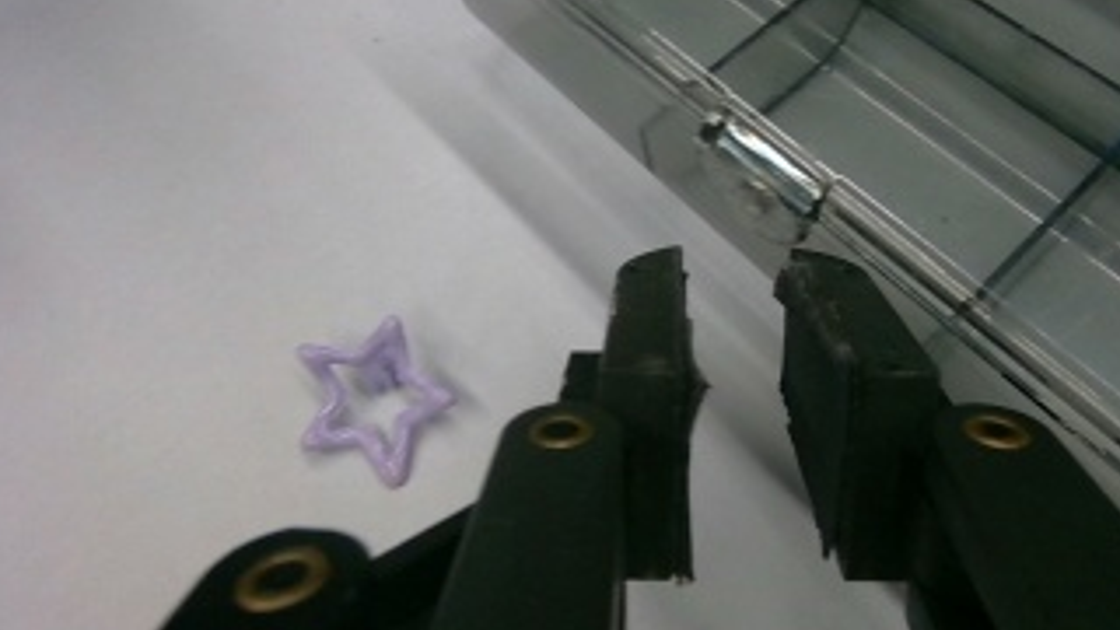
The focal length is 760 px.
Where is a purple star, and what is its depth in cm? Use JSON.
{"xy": [379, 365], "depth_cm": 14.6}
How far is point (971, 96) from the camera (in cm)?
15.8
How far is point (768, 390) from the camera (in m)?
0.14
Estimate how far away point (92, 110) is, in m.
0.18
